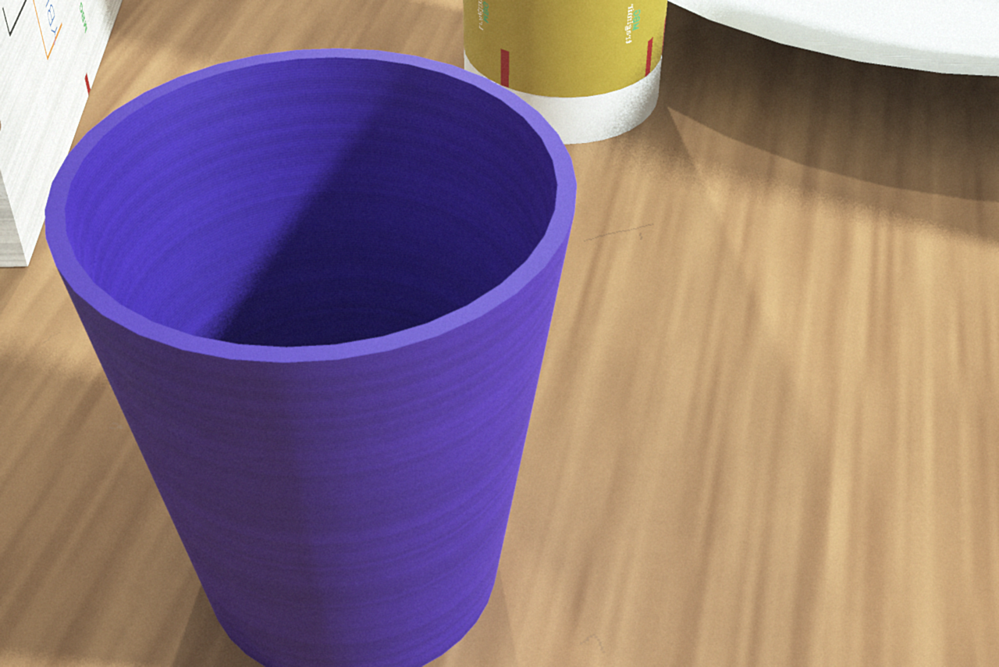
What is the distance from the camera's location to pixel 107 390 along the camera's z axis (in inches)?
12.44

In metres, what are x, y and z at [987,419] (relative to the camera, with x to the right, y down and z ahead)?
(0.108, 0.019, 0.310)

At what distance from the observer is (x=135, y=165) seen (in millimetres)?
236

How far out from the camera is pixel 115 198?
0.232 m

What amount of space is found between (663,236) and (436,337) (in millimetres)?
176

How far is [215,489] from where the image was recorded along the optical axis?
0.216m

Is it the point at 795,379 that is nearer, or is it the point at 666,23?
the point at 795,379

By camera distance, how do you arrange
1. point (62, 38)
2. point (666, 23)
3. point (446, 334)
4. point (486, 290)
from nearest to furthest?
point (446, 334), point (486, 290), point (62, 38), point (666, 23)

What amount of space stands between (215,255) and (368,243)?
0.029 meters

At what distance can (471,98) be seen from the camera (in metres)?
0.241

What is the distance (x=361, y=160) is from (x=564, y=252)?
0.058m

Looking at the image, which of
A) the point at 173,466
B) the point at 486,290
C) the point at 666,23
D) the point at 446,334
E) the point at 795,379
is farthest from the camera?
the point at 666,23

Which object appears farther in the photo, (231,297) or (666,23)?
(666,23)

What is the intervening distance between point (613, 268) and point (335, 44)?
0.134 meters

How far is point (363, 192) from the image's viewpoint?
0.855 ft

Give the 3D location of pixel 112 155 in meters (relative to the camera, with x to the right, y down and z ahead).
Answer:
(-0.063, -0.029, 0.230)

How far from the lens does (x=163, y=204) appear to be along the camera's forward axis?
0.244 m

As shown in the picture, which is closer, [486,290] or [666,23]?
[486,290]

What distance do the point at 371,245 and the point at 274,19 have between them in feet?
0.649

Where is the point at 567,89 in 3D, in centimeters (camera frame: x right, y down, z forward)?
(1.8, -6.6, 37.8)

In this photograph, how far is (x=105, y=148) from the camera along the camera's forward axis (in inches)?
8.99

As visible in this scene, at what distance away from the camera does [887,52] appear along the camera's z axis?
39.3 cm

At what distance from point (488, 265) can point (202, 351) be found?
0.077m
